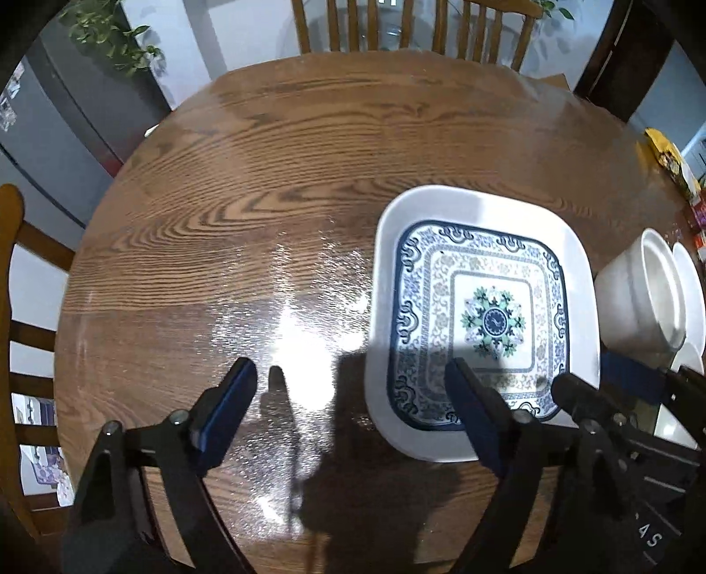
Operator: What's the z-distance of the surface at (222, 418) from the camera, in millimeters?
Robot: Approximately 76 millimeters.
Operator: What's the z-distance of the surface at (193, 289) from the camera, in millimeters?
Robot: Approximately 152 millimeters.
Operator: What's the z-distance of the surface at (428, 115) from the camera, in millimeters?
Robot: Approximately 202 millimeters.
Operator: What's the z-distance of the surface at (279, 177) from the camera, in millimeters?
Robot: Approximately 179 millimeters.
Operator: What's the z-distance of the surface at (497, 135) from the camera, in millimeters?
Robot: Approximately 198 millimeters.
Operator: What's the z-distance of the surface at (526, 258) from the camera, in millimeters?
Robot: Approximately 151 millimeters.
